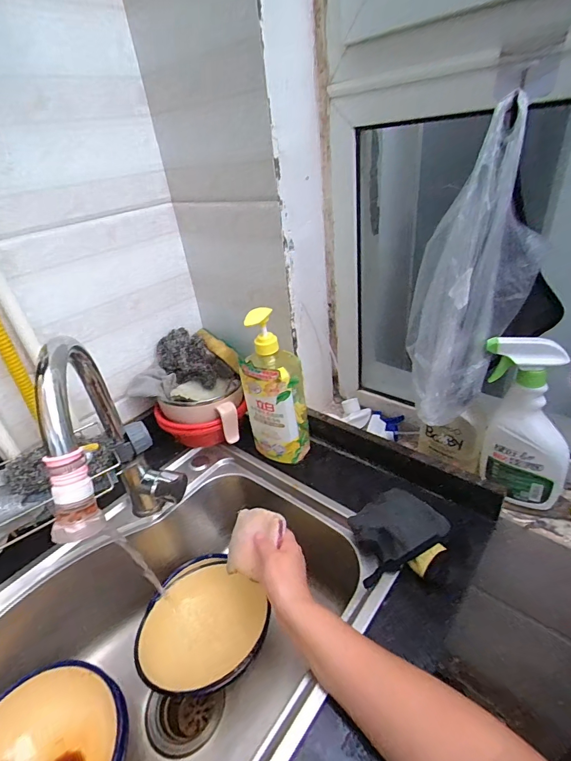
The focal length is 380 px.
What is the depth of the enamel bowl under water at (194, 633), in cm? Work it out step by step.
Edges: (202, 556), (202, 693)
Physical size ≈ 20.9 cm
Apparent size = 693 - 556 = 137 px
Distance from the camera = focal length · physical size / apparent size = 380 · 20.9 / 137 = 58.0 cm
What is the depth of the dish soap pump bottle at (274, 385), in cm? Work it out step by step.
Edges: (262, 306), (289, 465)
Physical size ≈ 25.8 cm
Apparent size = √((289 - 262)² + (465 - 306)²) = 161 px
Distance from the camera = focal length · physical size / apparent size = 380 · 25.8 / 161 = 60.9 cm
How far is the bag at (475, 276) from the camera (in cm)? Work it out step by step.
Edges: (521, 90), (426, 424)
Physical size ≈ 40.9 cm
Apparent size = √((521 - 426)² + (424 - 90)²) = 347 px
Distance from the camera = focal length · physical size / apparent size = 380 · 40.9 / 347 = 44.8 cm
